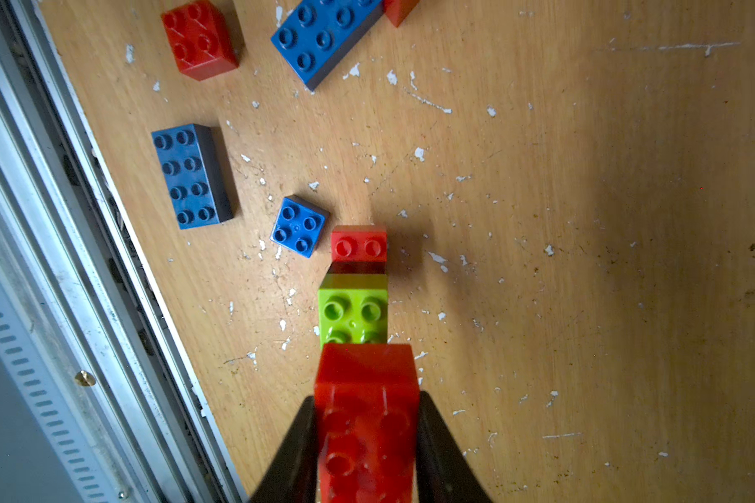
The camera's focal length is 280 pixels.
1. How far must the jaws travel forward to reach the level of the green brick located at (x=353, y=305) in mm?
The axial distance from the jaws to the green brick located at (x=353, y=305) is 37 millimeters.
2. Tell me the sideways offset of the green brick located at (x=353, y=305) relative to the end effector. Measure in mm.
The side-to-side move that centers the gripper on the green brick located at (x=353, y=305) is 3 millimeters left.
3. Along the approach direction, how far is the red studs located at (x=359, y=247) past the fingertips in mm?
Ignoring sideways offset, the red studs located at (x=359, y=247) are ahead of the fingertips along the gripper's pointing direction by 76 millimeters.
4. What vertical correction in the tool frame aligns the tool tip with the green brick located at (x=353, y=305) in mm?
The up/down offset of the green brick located at (x=353, y=305) from the tool axis, in the tool frame, is 13 millimeters up.
